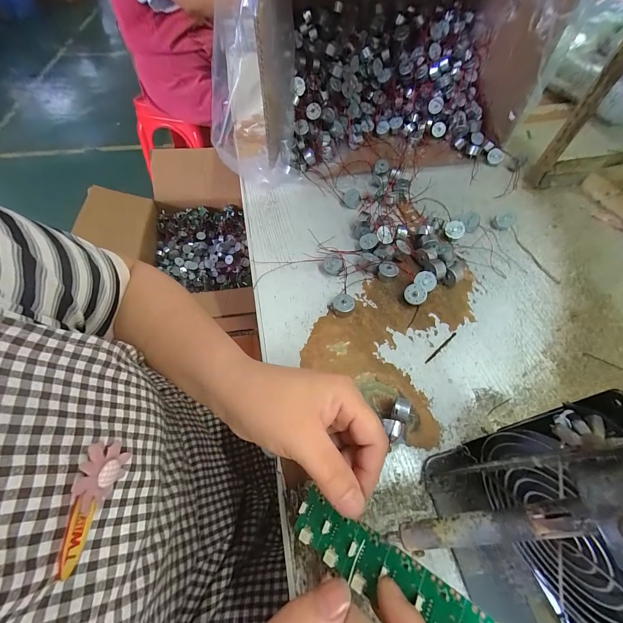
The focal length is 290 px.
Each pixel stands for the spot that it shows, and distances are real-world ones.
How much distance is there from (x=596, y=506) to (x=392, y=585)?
0.106m

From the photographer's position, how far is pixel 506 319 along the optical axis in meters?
0.318

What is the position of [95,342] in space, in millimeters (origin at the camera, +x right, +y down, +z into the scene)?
(-149, 21, 197)

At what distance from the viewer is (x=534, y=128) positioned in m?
0.556

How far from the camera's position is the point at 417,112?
0.515 meters

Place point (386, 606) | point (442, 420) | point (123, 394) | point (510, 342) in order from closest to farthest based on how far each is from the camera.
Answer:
point (386, 606)
point (123, 394)
point (442, 420)
point (510, 342)

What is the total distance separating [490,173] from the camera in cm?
47.0

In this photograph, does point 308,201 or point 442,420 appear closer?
point 442,420

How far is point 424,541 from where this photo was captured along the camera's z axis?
0.139m

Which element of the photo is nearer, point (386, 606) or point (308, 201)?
point (386, 606)

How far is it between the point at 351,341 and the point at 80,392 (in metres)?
0.224

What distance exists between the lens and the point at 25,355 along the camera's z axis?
0.532 feet

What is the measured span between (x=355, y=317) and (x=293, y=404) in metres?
0.166

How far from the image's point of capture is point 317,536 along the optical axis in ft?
0.601

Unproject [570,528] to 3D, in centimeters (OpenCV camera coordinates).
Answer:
(9.8, 8.2, 10.8)

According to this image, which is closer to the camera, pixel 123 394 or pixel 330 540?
pixel 330 540

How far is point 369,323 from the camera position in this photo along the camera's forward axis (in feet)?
1.032

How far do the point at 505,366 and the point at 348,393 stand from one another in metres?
0.200

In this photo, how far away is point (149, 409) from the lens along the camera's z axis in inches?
8.71

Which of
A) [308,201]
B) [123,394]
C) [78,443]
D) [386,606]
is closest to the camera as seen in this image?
[386,606]

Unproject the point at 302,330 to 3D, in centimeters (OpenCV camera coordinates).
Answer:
(-1.0, 2.1, 30.8)

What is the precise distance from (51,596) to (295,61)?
2.068ft

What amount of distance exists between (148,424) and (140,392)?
25 mm
